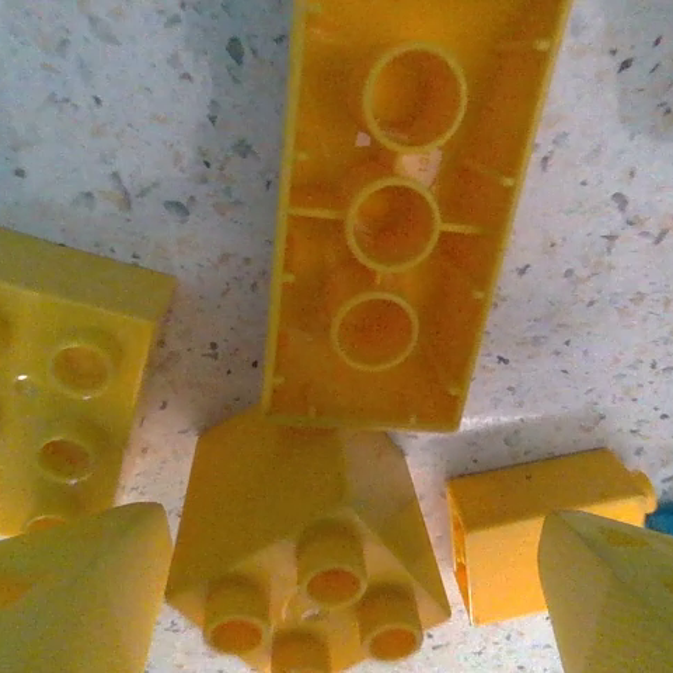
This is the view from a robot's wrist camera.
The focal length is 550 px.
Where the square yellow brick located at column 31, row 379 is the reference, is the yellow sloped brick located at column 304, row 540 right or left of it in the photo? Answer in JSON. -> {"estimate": "right"}
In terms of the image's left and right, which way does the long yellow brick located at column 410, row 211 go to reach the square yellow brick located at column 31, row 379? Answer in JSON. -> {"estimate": "left"}
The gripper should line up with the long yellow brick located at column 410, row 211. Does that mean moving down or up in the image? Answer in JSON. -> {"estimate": "up"}
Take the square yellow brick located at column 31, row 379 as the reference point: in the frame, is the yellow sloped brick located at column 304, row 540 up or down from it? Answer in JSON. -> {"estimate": "down"}
